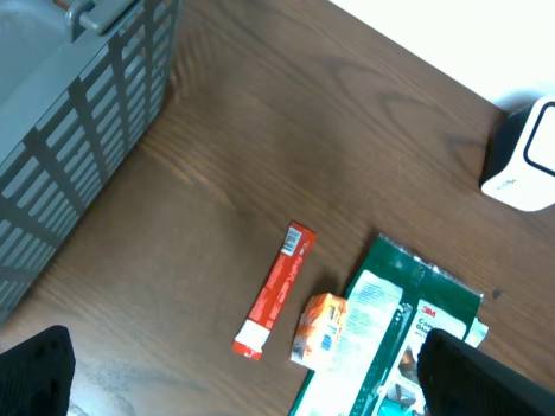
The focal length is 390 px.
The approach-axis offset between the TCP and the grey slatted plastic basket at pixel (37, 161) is 13.9 centimetres.
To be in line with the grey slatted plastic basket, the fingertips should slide 12.1 centimetres left.
